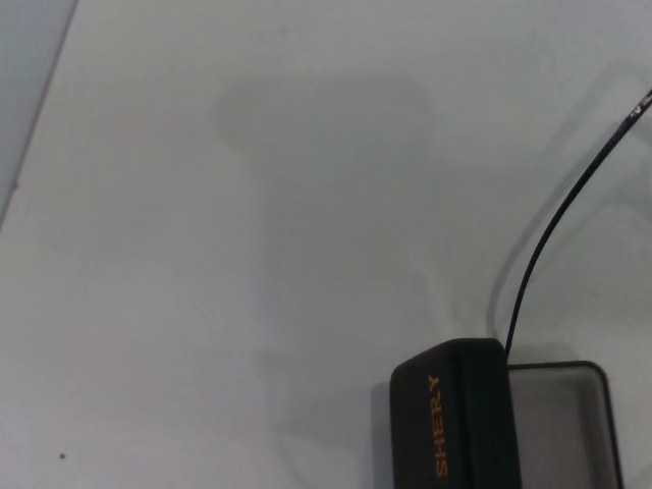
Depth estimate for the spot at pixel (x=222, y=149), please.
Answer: 0.320 m
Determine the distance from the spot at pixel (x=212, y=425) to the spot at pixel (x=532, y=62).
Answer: 0.227 m
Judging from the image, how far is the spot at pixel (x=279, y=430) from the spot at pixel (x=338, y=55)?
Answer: 0.190 m
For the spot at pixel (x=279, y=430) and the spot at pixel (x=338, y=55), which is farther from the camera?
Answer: The spot at pixel (x=338, y=55)
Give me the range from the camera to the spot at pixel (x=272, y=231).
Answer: 0.300 m
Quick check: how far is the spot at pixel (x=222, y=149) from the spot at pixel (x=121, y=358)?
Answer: 0.115 m
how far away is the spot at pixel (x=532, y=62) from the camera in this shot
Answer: 0.303 m
